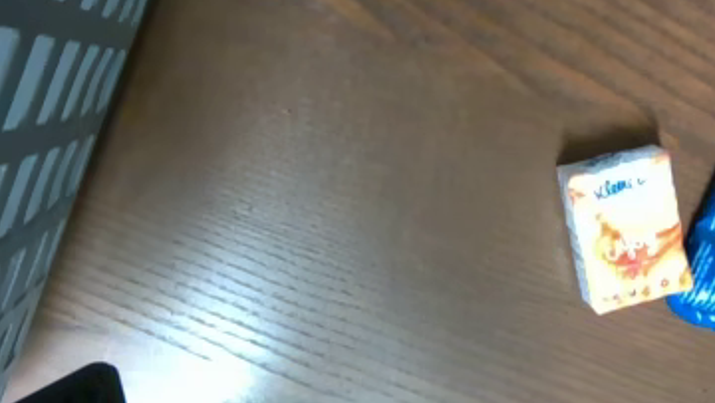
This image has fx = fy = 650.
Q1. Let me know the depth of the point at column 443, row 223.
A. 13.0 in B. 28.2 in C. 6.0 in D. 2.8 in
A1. A

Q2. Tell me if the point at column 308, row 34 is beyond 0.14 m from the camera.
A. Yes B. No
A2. A

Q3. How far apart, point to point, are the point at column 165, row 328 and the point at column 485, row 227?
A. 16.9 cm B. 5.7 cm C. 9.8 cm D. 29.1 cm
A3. A

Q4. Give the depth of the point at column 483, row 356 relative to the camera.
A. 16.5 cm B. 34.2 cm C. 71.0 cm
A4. B

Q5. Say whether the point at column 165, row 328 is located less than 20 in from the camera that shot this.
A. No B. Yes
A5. B

